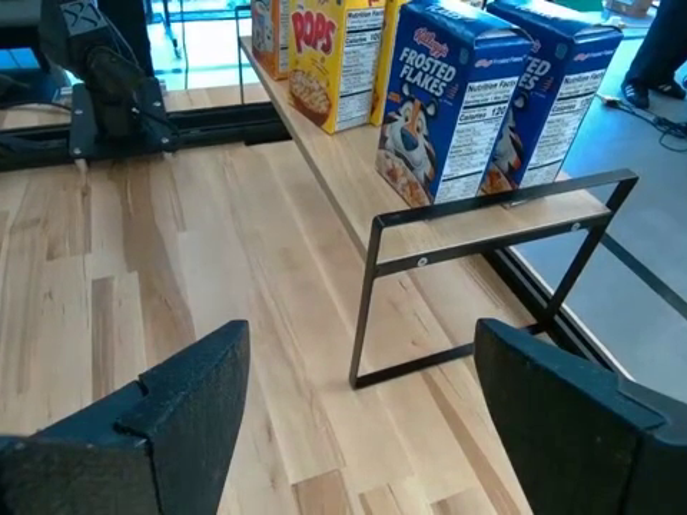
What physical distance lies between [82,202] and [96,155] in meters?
0.073

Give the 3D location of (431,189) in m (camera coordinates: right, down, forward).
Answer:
(0.058, -0.045, 0.311)

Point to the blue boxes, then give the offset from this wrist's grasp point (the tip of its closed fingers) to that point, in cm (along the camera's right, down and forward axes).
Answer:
[430,99], offset (4.7, -11.6, 17.8)

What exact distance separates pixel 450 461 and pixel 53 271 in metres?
0.414

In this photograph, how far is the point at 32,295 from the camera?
0.432 meters

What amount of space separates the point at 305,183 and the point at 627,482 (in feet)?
1.848

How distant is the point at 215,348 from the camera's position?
0.088 metres

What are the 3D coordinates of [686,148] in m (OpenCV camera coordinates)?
(1.906, -0.610, 2.642)

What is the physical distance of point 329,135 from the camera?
0.404m

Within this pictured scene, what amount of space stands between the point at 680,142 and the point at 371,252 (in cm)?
313.0

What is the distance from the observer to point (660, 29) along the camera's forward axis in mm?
2891

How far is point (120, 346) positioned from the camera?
40.2 centimetres

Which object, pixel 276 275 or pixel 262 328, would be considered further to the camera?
pixel 276 275

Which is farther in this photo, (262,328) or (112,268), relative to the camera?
(112,268)

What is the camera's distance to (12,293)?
16.95 inches

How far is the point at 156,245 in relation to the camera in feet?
1.625

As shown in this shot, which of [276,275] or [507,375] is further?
[276,275]

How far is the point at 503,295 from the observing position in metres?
0.490
